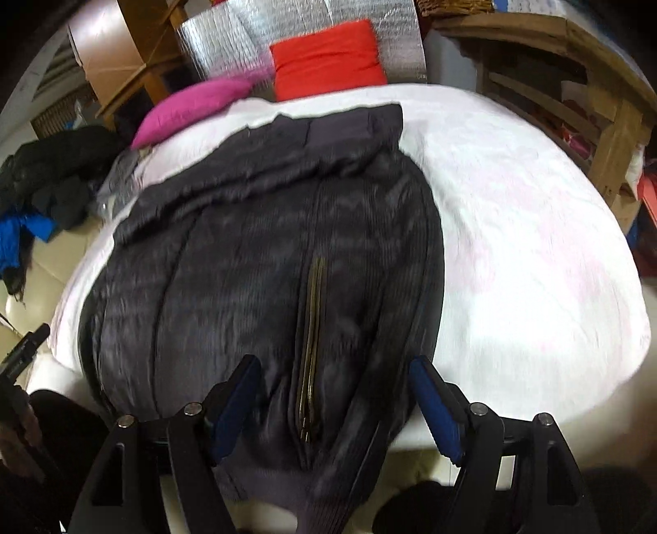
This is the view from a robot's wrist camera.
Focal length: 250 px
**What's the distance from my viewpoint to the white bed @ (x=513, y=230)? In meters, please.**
0.185 m

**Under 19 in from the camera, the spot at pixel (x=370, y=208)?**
yes

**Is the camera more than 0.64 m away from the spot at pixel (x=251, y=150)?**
no

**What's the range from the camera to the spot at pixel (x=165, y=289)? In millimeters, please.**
232 mm

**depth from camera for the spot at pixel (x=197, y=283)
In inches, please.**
8.8 in

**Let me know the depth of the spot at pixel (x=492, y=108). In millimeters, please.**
371 mm

